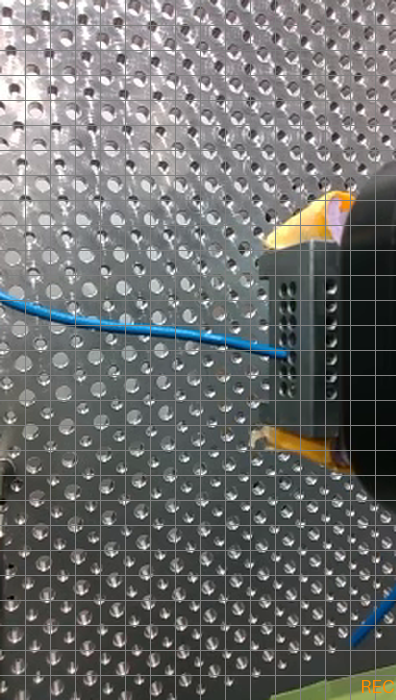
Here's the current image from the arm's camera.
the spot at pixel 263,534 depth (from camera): 14 inches
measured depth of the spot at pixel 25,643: 12 inches
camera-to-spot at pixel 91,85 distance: 12 inches
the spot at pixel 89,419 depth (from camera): 12 inches
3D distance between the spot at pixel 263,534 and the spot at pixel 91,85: 12 inches
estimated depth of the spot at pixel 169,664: 14 inches
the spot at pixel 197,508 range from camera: 13 inches
